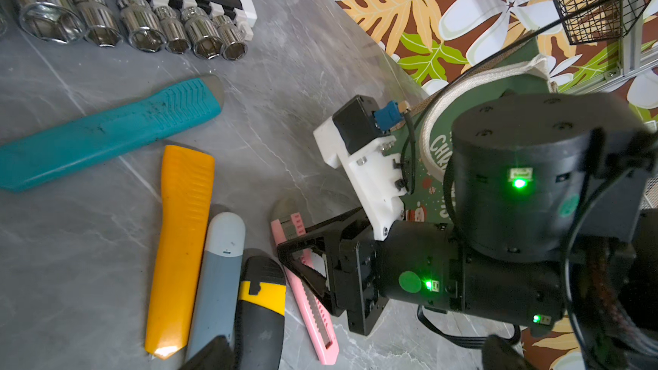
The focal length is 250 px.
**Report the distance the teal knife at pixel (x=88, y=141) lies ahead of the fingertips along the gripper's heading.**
I'd say 0.100 m.

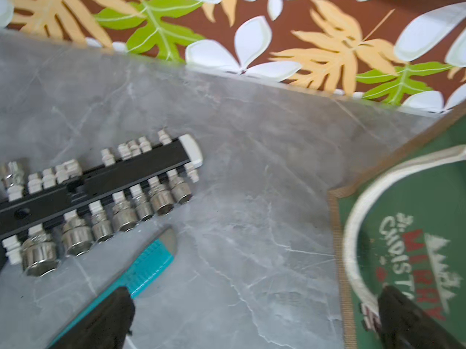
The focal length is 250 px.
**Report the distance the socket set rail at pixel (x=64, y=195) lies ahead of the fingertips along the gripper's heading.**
I'd say 0.190 m.

